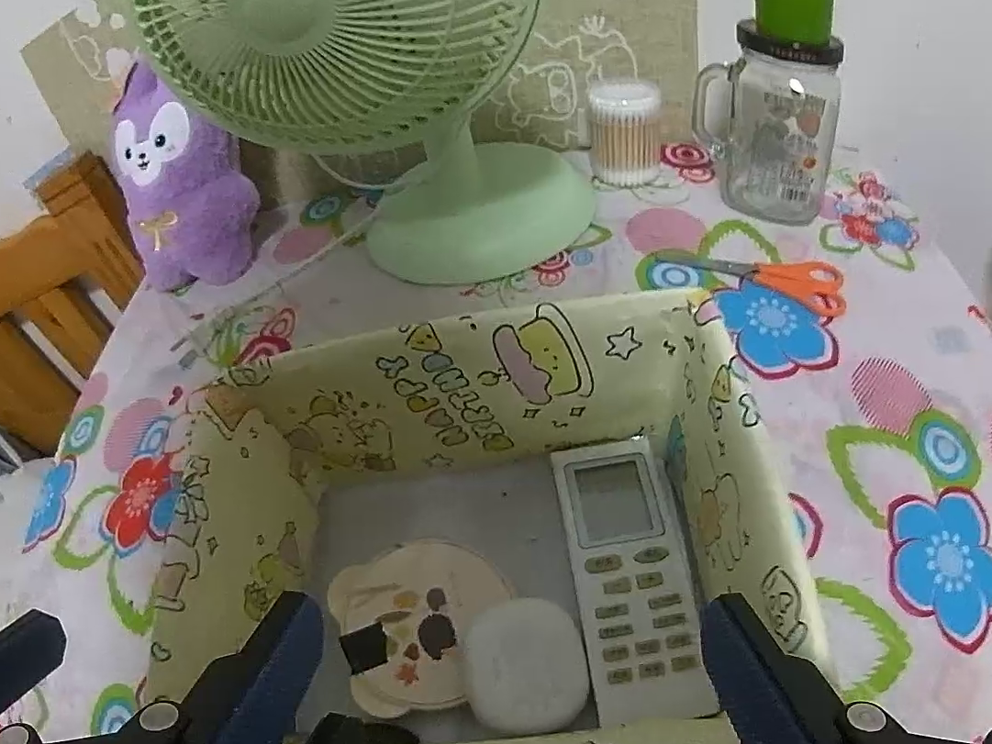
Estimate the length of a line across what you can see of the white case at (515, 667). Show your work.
True span ≈ 4.4 cm
Opposite edges: (464, 675), (584, 658)
Span in pixels = √((584 - 464)² + (675 - 658)²) = 121 px
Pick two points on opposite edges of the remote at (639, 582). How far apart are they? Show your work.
True span ≈ 4.5 cm
Opposite edges: (576, 594), (692, 572)
Span in pixels = √((692 - 576)² + (594 - 572)²) = 118 px
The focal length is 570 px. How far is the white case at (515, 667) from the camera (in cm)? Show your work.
Distance = focal length × true span / span in pixels = 570 × 4.4 / 121 = 20.7 cm
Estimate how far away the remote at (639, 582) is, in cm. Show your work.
Distance = focal length × true span / span in pixels = 570 × 4.5 / 118 = 21.7 cm
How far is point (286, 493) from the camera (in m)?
0.234
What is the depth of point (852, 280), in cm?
31.2
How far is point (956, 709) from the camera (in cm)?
17.0
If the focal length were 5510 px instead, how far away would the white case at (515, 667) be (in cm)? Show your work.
Distance = focal length × true span / span in pixels = 5510 × 4.4 / 121 = 200.4 cm
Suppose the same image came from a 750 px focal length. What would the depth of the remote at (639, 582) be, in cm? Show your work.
Distance = focal length × true span / span in pixels = 750 × 4.5 / 118 = 28.6 cm
